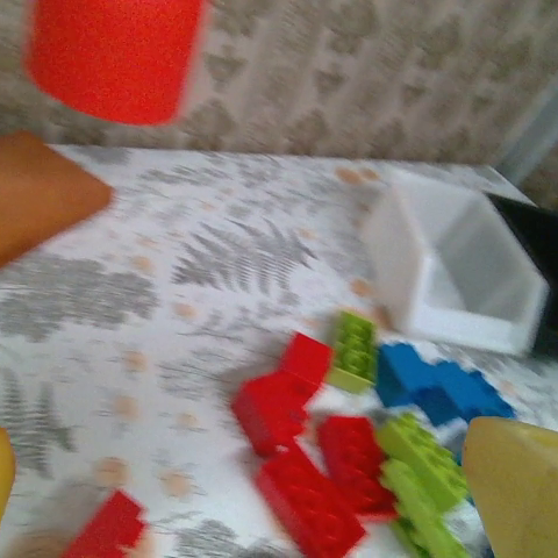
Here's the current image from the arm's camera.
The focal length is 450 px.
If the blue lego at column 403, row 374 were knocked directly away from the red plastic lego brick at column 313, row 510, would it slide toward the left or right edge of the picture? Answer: right
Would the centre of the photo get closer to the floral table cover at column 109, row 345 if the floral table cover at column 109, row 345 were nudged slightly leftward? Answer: no
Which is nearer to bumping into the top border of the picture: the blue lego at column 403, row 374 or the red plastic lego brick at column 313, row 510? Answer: the blue lego
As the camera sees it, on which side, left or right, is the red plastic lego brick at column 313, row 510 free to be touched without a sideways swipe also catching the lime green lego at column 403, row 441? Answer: left
